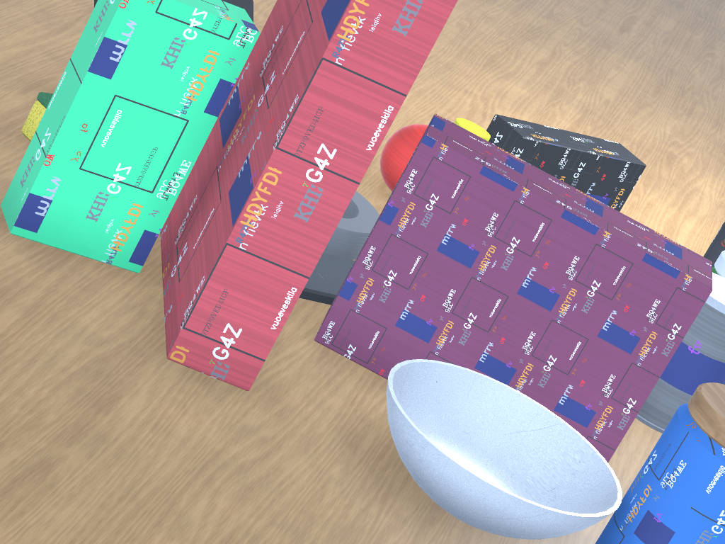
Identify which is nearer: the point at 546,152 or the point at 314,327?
the point at 314,327

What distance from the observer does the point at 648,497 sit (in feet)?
4.555

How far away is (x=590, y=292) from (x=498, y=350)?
74 mm

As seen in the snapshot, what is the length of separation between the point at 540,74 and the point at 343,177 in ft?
3.905

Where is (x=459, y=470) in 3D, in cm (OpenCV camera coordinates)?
(5.7, 11.6, 133.2)

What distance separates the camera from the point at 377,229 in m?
1.495

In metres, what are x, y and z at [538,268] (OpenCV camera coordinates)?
(0.115, -0.002, 1.488)

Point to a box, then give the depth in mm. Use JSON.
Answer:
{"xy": [127, 126], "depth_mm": 1427}

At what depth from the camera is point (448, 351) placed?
151.3 centimetres

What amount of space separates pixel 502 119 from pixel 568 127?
472 mm

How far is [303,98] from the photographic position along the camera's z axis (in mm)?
1326

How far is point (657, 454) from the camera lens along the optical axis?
1.395 meters

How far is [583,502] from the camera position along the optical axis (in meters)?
1.429

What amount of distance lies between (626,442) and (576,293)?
19.1 centimetres

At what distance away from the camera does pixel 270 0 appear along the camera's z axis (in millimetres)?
2238

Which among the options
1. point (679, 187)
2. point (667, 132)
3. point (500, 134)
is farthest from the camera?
point (667, 132)

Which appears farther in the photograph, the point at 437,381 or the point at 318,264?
the point at 318,264

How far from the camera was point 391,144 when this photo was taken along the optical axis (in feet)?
6.114
